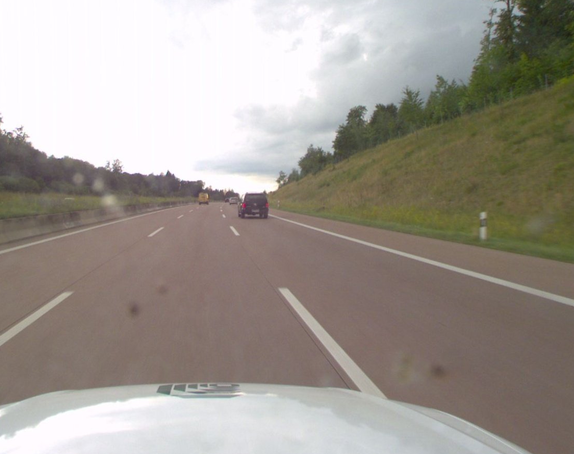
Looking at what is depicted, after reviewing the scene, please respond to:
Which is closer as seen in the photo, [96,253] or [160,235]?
[96,253]

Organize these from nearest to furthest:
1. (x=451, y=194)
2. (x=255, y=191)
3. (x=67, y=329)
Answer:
(x=67, y=329) → (x=451, y=194) → (x=255, y=191)

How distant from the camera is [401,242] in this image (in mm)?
16853

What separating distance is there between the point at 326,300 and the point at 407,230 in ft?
48.4

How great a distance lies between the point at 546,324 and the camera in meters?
6.56

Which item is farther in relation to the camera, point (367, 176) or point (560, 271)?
point (367, 176)

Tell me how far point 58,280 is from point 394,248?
940cm

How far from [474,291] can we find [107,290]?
18.9 feet

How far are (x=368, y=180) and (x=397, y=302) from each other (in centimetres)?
4996

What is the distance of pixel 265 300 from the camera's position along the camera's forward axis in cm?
747

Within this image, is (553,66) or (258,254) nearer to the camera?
(258,254)

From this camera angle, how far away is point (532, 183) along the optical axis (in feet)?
85.6

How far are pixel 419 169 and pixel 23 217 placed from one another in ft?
115

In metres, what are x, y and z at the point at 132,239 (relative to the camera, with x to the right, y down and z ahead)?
(-5.71, 0.45, 17.78)

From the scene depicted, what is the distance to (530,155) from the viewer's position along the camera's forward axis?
3061 cm

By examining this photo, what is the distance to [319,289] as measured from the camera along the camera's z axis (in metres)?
8.33

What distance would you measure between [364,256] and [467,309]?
19.0 ft

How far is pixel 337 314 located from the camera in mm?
6703

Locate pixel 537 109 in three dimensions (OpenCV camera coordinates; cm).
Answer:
(1809, -883, 4152)

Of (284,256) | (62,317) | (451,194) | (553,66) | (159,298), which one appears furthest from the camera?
(553,66)

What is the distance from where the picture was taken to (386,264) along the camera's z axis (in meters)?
11.6

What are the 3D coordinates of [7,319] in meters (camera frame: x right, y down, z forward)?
(-3.51, 1.15, 5.85)

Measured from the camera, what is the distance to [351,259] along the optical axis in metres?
12.5
